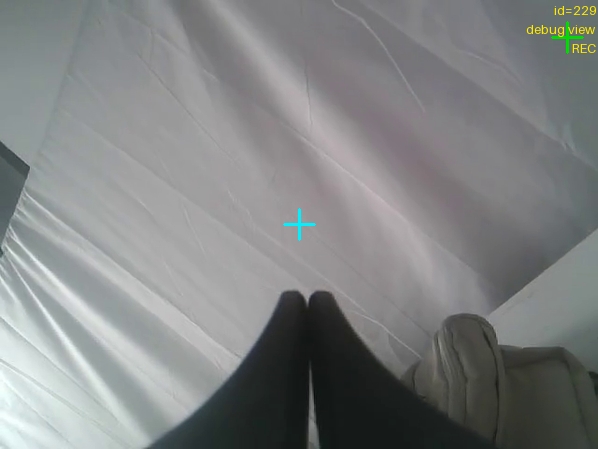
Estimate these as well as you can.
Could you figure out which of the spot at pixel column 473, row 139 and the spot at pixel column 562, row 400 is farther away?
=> The spot at pixel column 473, row 139
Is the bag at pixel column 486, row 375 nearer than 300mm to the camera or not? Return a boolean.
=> False
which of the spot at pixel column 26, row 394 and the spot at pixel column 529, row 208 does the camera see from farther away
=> The spot at pixel column 26, row 394
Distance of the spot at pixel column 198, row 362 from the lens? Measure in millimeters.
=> 1071mm
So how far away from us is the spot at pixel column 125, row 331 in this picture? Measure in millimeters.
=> 1116mm
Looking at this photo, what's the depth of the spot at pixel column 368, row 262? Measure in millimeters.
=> 891mm
